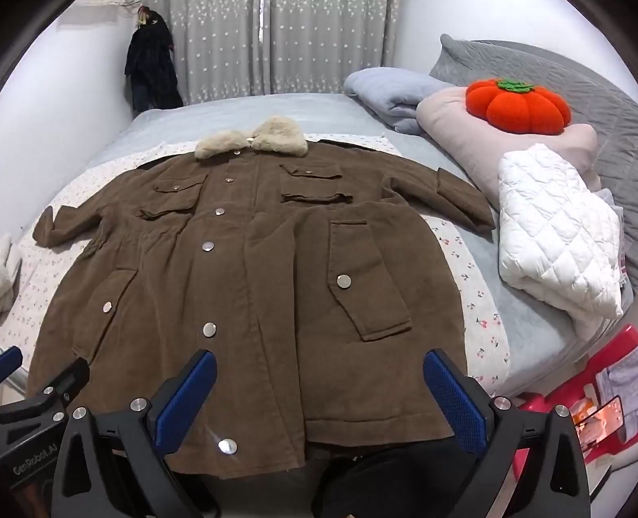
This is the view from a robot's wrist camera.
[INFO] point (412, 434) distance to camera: 6 inches
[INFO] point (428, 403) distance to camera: 7 inches
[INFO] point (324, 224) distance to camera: 10 inches
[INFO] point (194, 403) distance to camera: 3 inches
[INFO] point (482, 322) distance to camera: 10 inches
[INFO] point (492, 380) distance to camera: 8 inches
